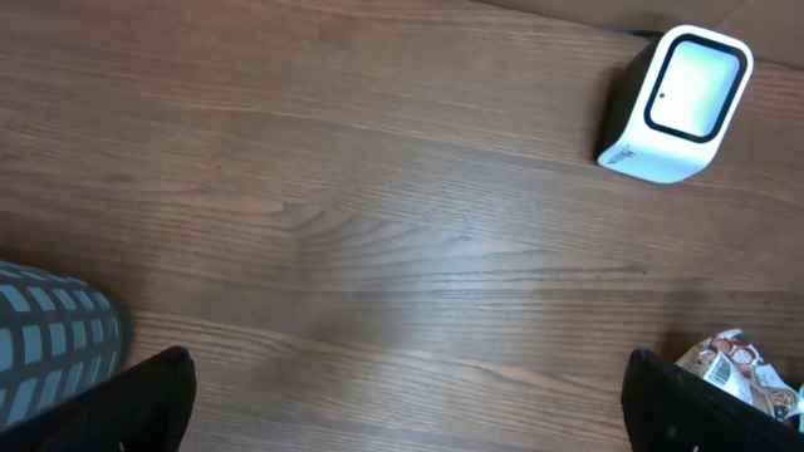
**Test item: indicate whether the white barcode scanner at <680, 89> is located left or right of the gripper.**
right

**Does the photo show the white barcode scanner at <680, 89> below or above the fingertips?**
above

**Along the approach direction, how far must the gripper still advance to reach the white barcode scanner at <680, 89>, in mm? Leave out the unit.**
310

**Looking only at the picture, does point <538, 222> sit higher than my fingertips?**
yes

